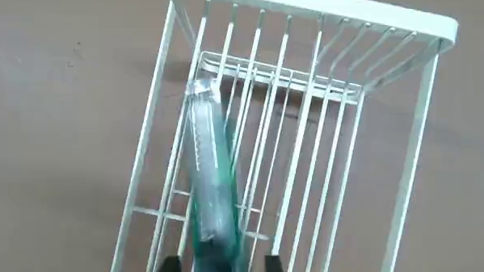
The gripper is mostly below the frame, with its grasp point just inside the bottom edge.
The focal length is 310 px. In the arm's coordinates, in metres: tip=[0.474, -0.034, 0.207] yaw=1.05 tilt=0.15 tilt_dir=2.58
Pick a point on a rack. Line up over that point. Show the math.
Rack: pixel (305, 0)
Spot straight below the gripper: (226, 256)
Gap right in the image ≈ 0.048 m
Gap up in the image ≈ 0.146 m
Image right, in the arm's axes = (cos(yaw), sin(yaw)) = (cos(1.05), sin(1.05)) = (0.498, 0.867)
Image up, in the arm's axes = (-sin(yaw), cos(yaw)) = (-0.867, 0.498)
Move = gap right * image right + gap up * image up = 0.048 * (0.498, 0.867) + 0.146 * (-0.867, 0.498) = (-0.103, 0.114) m
Target = tip + move = (0.474, -0.034) + (-0.103, 0.114) = (0.371, 0.080) m
Length of the move = sqrt((-0.103)^2 + 0.114^2) = 0.154 m
Lined up already (within 0.02 m)? 0.154 >= 0.02, so no
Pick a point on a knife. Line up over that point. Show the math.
Knife: pixel (212, 207)
Spot straight below the gripper: (226, 256)
Gap right in the image ≈ -0.007 m
Gap up in the image ≈ 0.027 m
Image right, in the arm's axes = (cos(yaw), sin(yaw)) = (cos(1.05), sin(1.05)) = (0.498, 0.867)
Image up, in the arm's axes = (-sin(yaw), cos(yaw)) = (-0.867, 0.498)
Move = gap right * image right + gap up * image up = -0.007 * (0.498, 0.867) + 0.027 * (-0.867, 0.498) = (-0.027, 0.007) m
Target = tip + move = (0.474, -0.034) + (-0.027, 0.007) = (0.447, -0.027) m
Length of the move = sqrt((-0.027)^2 + 0.007^2) = 0.028 m
Lined up already (within 0.02 m)? 0.028 >= 0.02, so no
